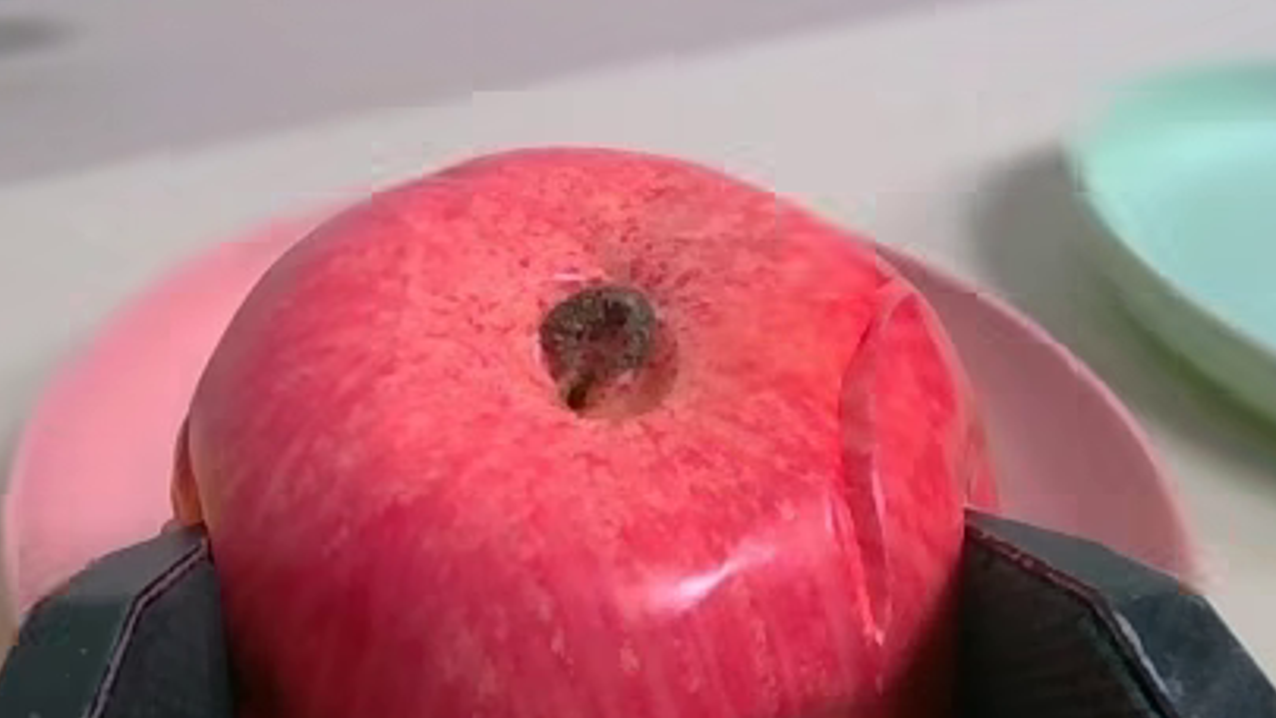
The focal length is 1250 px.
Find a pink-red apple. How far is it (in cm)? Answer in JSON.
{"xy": [587, 568], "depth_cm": 8.4}
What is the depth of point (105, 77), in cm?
40.2
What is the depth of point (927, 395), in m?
0.098
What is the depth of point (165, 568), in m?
0.087
